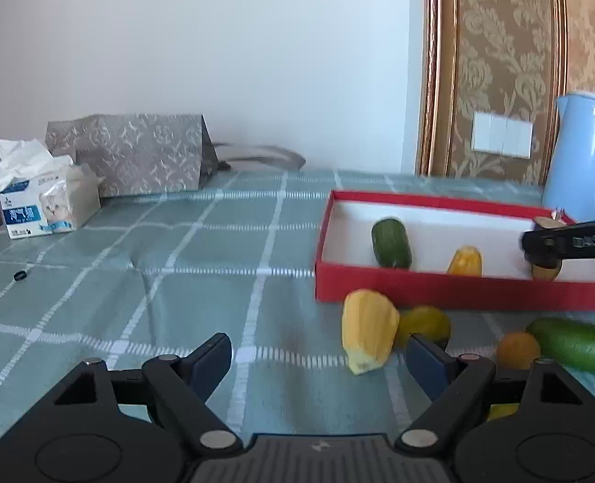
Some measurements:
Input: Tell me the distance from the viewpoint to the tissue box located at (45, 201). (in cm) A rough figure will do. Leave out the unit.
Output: 36
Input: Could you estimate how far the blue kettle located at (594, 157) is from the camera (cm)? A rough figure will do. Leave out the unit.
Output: 40
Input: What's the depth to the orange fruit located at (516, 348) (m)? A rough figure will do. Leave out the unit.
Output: 0.17
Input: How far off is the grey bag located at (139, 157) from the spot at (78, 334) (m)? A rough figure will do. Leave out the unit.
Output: 0.35
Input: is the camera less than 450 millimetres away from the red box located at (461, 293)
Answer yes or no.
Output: yes
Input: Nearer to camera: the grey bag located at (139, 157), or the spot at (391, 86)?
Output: grey bag located at (139, 157)
